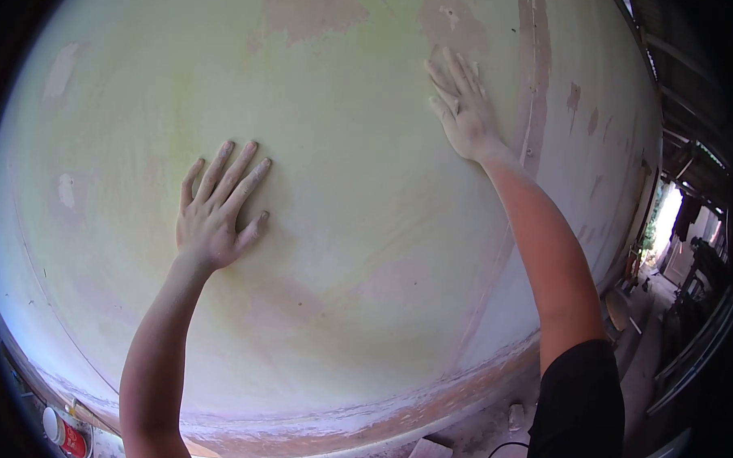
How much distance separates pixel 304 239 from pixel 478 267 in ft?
1.311

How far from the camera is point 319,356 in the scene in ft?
1.620

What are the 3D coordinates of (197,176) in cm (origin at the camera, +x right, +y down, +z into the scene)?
(-22.2, -6.9, 26.6)

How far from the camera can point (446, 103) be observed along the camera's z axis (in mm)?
323

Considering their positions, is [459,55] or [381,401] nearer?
[459,55]

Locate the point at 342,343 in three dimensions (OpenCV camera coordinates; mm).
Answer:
(-53, 247, 494)

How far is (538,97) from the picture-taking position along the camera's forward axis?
15.24 inches

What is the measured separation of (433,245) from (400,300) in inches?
5.25

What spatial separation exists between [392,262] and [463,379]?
860 millimetres

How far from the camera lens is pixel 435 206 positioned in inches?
16.26

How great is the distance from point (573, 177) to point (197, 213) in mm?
984

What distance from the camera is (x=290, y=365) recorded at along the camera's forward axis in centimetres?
48.0

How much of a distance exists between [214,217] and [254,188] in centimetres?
6.5

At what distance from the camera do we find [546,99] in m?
0.400

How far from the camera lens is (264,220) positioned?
1.055 ft

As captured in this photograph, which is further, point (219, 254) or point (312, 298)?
point (312, 298)

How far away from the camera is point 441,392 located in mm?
897

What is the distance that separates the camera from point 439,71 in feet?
0.993

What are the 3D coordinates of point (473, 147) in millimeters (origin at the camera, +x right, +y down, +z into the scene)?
(162, -123, 338)

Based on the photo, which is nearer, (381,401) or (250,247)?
(250,247)

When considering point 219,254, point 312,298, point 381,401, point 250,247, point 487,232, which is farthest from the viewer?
point 381,401

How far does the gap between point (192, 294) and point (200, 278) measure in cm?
2.6

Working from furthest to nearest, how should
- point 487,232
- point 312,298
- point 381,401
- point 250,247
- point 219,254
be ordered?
point 381,401
point 487,232
point 312,298
point 250,247
point 219,254
